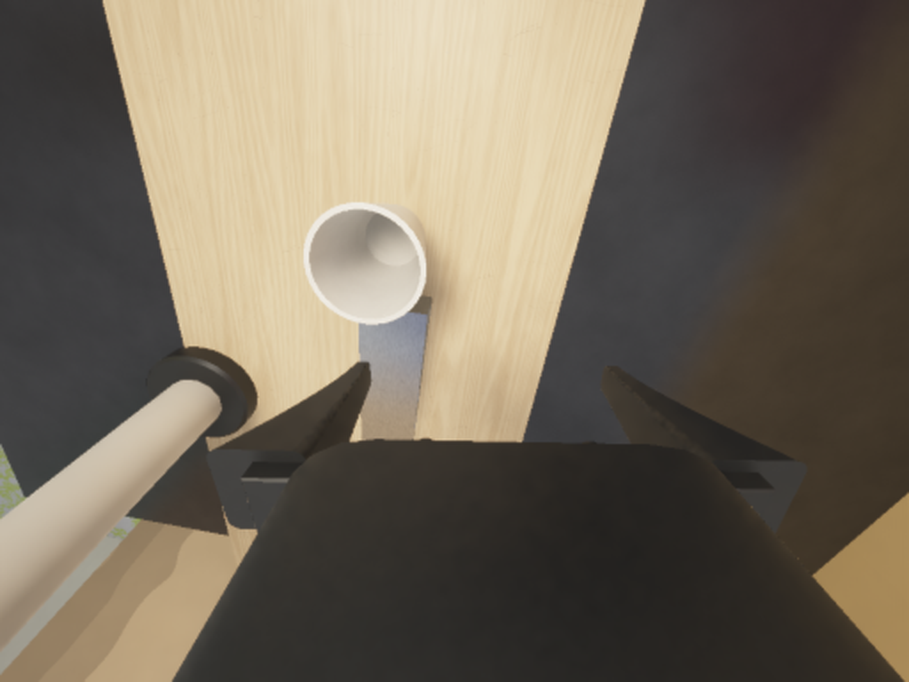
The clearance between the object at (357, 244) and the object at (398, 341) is 14mm.
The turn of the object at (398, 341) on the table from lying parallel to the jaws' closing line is 82°.
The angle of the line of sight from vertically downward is 27°.
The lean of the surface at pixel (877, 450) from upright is 90°.
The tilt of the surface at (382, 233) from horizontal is 0°.
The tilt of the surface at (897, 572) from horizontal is 90°.
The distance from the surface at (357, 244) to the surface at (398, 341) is 76mm.
